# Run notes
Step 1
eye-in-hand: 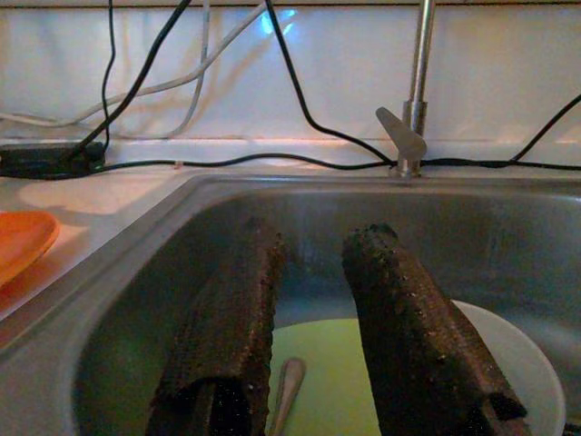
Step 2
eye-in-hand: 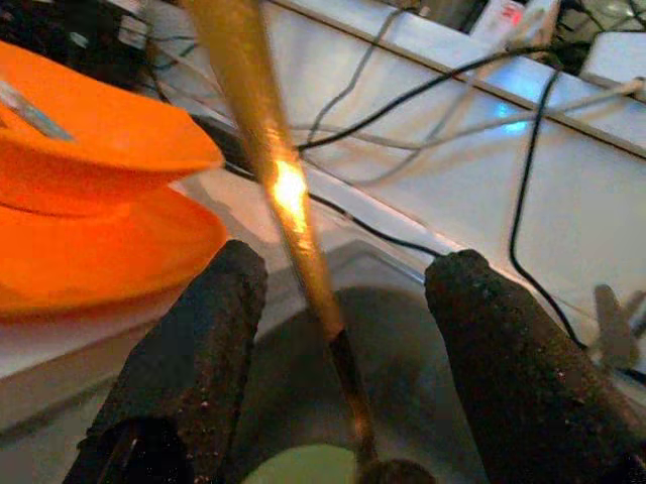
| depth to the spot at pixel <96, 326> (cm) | 17.6 |
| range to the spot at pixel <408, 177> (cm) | 49.0 |
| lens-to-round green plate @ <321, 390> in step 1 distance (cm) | 29.6 |
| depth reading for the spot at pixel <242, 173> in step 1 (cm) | 45.2 |
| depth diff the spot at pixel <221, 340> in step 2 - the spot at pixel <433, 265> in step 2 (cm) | -3.8 |
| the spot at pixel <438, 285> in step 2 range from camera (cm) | 9.7 |
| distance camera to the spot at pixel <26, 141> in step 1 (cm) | 50.7 |
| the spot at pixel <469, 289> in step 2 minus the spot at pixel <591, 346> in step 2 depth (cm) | -30.8 |
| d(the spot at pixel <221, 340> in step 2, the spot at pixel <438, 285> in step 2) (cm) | 5.4 |
